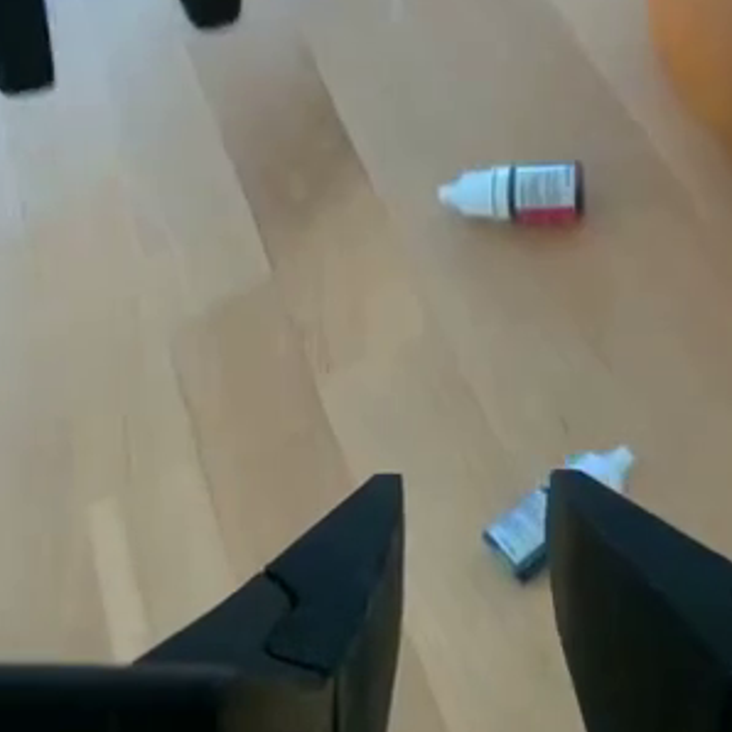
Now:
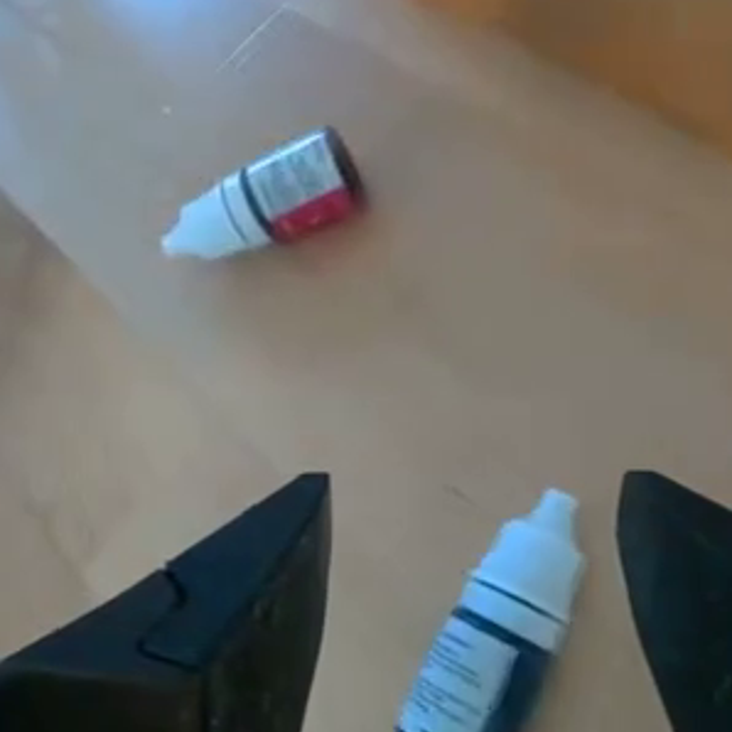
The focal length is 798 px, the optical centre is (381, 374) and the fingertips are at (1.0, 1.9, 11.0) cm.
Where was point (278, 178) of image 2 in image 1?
[535, 184]
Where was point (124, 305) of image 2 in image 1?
[396, 218]
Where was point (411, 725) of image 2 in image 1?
[496, 533]
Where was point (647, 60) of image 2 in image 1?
out of view
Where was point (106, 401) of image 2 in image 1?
[364, 278]
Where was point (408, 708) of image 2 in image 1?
[497, 526]
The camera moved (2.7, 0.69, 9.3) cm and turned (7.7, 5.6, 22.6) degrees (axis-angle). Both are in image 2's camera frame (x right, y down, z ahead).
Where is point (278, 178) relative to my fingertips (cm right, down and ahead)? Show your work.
Same point in image 1: (535, 184)
Lens distortion: small
With the camera's turn undone = (535, 184) rotated by (-7.7, -5.6, -22.6) degrees = (393, 265)
Shift in x = 393 - 278 = 115 px
Pixels from centre = 393 - 381 = 12 px
Depth = (focal length * move right - pixels from centre * move ahead) / shift = (798 * 2.7 - 12 * 9.3) / 115 = (2154.6 - 111.6) / 115 = 2043 / 115 = 17.8 cm
Right of the camera = (x - centre x) * depth / focal length = (278 - 381) * 17.8 / 798 = -2.3 cm
Down from the camera = (y - centre y) * depth / focal length = (178 - 374) * 17.8 / 798 = -4.4 cm
From the fingertips = (right, down, depth) - fingertips = (-2.3, -4.4, 17.8) - (1.0, 1.9, 11.0) = (-3.3, -6.3, 6.8) cm
Between the fingers? no
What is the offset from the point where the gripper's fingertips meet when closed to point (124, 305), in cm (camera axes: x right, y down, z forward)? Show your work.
Same point in image 1: (396, 218)
Lens distortion: small
With the camera's turn undone = (396, 218) rotated by (-7.7, -5.6, -22.6) degrees = (280, 345)
Shift in x = 280 - 124 = 156 px
Pixels from centre = 280 - 381 = -101 px
Depth = (focal length * move right - pixels from centre * move ahead) / shift = (798 * 2.7 - (-101) * 9.3) / 156 = (2154.6 - (-939.3)) / 156 = 3093.9 / 156 = 19.8 cm
Right of the camera = (x - centre x) * depth / focal length = (124 - 381) * 19.8 / 798 = -6.4 cm
Down from the camera = (y - centre y) * depth / focal length = (305 - 374) * 19.8 / 798 = -1.7 cm
From the fingertips = (right, down, depth) - fingertips = (-6.4, -1.7, 19.8) - (1.0, 1.9, 11.0) = (-7.4, -3.6, 8.8) cm
Between the fingers? no
